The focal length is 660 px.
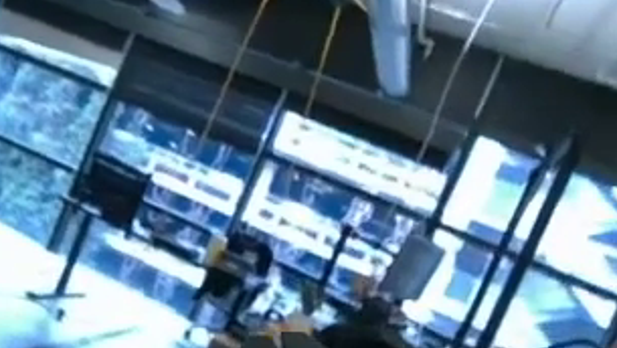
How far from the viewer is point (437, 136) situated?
4.444 m

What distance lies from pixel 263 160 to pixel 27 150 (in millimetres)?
1751

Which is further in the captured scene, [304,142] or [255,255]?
[304,142]

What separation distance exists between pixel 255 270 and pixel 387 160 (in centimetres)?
113.8

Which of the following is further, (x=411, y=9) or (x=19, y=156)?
(x=19, y=156)

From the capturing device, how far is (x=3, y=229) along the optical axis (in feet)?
14.873

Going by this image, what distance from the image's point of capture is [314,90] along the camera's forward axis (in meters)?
4.553

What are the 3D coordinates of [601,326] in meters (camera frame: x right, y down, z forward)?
(1.756, 0.938, 4.163)

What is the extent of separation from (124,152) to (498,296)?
2.664 m

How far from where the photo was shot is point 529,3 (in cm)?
387.6

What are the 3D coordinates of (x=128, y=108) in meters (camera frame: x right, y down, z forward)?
(-1.293, -0.468, 4.622)

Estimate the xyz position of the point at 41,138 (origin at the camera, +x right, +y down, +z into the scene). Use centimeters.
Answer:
(-195.5, -26.6, 462.2)

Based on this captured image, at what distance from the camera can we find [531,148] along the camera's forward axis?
4.380 meters

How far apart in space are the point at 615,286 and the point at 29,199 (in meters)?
3.924

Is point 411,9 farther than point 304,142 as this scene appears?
No

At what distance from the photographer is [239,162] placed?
4.508 metres

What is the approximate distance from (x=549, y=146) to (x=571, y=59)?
52.9cm

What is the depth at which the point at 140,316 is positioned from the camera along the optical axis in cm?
437.9

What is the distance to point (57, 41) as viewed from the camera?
4.754 meters

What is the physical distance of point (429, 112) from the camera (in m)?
4.474

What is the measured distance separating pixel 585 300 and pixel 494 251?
0.600 m
